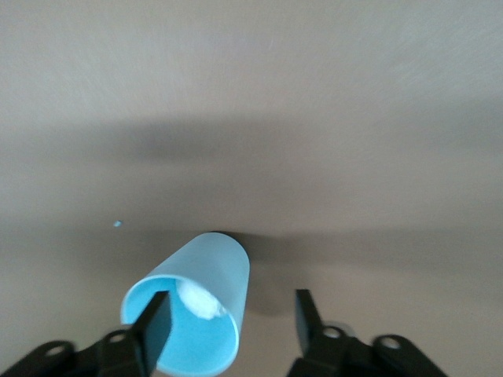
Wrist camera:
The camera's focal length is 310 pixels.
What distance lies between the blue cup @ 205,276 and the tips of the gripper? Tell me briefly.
Measured from the fingertips, the blue cup @ 205,276 is 21 millimeters away.

